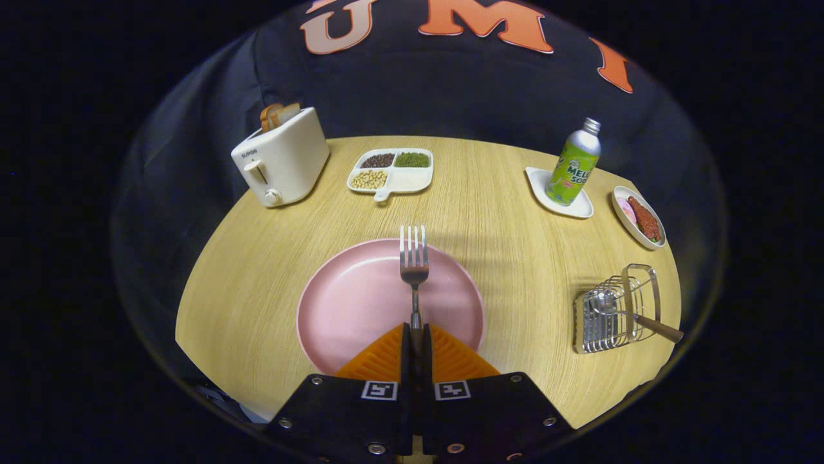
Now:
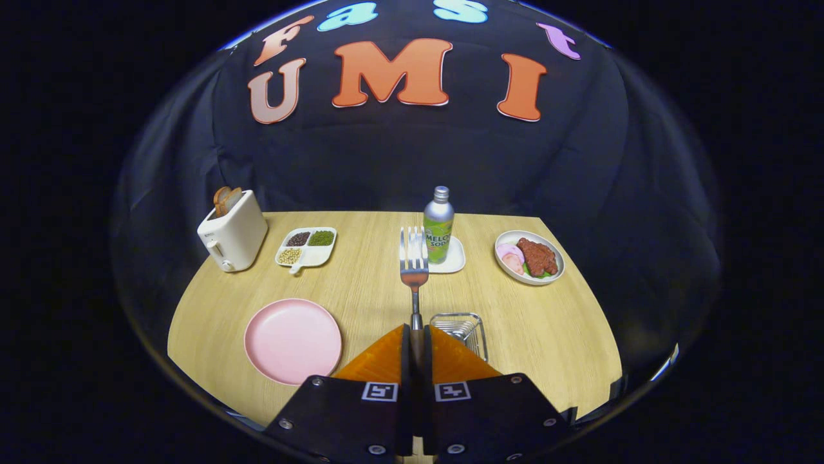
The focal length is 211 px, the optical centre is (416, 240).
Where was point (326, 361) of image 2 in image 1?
hidden
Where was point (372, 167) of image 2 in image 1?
[468, 94]
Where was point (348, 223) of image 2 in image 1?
[442, 148]
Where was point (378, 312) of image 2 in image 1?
[516, 260]
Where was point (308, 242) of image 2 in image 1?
[394, 164]
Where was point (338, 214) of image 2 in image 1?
[426, 140]
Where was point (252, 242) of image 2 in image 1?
[310, 166]
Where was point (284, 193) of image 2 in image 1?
[344, 125]
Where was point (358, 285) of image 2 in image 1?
[480, 221]
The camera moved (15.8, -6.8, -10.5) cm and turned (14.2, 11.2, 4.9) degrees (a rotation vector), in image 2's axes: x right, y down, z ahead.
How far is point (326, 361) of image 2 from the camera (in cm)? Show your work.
Match in image 1: hidden, so can't triangulate
Depth by eye: about 26.9 cm
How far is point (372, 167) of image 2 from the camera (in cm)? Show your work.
Match in image 1: (468, 94)
Lens distortion: too large to triangulate
Depth by eye: about 65.6 cm
